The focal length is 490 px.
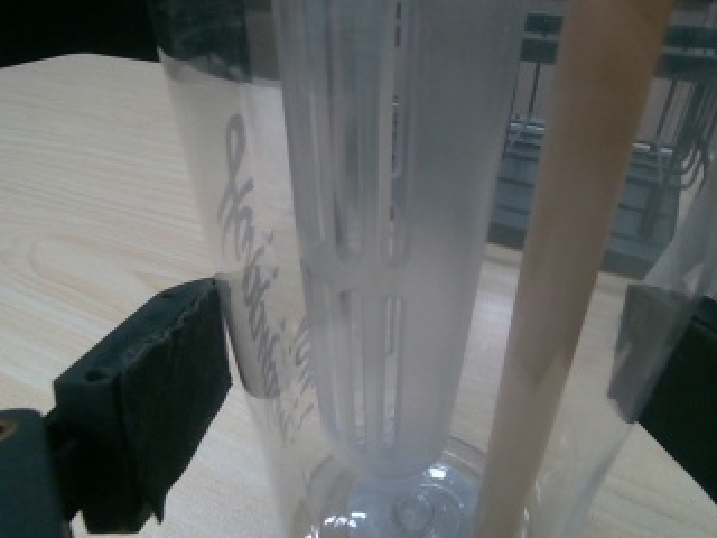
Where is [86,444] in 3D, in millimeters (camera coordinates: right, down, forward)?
(-36, 23, 65)

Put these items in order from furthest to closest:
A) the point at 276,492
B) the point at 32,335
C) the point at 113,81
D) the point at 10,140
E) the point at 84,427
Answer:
the point at 113,81
the point at 10,140
the point at 32,335
the point at 276,492
the point at 84,427

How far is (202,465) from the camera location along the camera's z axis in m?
0.158

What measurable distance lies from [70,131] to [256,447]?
0.356m

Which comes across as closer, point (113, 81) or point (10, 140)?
point (10, 140)

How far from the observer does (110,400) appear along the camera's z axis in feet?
0.207

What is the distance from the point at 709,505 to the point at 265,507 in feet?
0.440

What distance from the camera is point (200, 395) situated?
0.275ft

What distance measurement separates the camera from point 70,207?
0.298 meters

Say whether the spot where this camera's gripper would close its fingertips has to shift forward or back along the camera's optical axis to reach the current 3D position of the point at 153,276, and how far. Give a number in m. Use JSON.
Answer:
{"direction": "forward", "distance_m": 0.128}

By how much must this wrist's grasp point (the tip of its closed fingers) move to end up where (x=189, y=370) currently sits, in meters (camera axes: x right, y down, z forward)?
(-0.040, 0.010, -0.032)

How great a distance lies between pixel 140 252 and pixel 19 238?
0.235 feet

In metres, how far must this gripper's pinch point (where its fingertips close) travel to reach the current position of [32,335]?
0.178

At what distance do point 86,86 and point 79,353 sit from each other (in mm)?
413

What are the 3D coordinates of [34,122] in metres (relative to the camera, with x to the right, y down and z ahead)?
(-0.274, -0.124, 0.419)

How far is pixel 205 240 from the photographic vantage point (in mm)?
261

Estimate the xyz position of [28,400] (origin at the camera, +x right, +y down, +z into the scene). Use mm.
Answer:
(-120, 48, 180)

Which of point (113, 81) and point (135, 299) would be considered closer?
point (135, 299)

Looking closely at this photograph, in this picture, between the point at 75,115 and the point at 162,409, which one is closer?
the point at 162,409

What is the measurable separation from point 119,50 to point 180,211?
122.4 cm

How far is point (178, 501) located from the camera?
0.148 m

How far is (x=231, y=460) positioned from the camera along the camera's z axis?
0.159 m

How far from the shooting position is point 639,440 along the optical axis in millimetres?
163

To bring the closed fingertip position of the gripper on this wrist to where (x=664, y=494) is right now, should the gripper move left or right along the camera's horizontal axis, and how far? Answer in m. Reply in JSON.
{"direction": "right", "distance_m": 0.082}

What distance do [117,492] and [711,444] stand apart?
86 millimetres

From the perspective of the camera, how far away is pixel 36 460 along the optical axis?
55mm

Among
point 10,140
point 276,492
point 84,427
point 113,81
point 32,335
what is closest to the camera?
point 84,427
